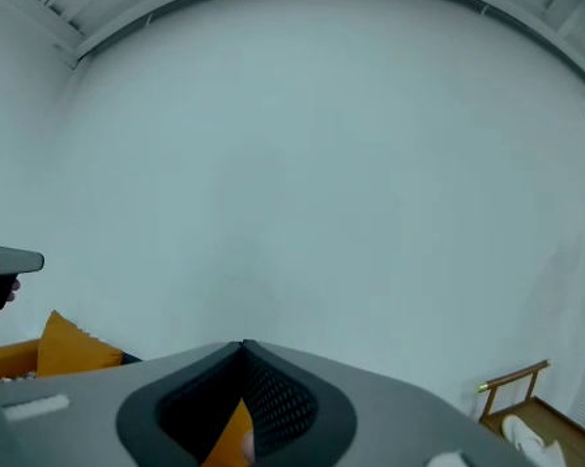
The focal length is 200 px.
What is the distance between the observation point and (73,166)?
0.686 metres

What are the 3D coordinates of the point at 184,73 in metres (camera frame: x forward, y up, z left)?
(0.689, 0.754, 0.445)

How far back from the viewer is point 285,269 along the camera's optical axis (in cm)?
55.6

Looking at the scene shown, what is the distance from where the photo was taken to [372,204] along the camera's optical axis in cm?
56.5

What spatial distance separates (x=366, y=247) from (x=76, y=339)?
1.046 metres

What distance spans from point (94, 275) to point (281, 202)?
0.883 metres

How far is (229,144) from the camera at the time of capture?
620 mm

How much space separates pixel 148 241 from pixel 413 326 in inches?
35.74

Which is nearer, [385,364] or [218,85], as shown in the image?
[385,364]

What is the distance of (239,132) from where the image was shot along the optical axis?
24.53 inches

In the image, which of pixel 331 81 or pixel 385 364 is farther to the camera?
pixel 331 81

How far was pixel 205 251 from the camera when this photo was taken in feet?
1.896

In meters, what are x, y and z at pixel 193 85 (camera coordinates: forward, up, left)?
(0.672, 0.647, 0.382)

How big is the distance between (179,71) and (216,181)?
2.196 ft

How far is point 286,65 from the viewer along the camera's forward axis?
2.129 feet

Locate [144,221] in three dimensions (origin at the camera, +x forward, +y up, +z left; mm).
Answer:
(608, 56, 547)

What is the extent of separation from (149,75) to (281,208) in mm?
1040

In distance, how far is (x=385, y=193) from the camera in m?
0.566

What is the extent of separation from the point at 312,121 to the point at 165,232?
621 mm

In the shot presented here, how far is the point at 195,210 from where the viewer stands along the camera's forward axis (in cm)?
59.8
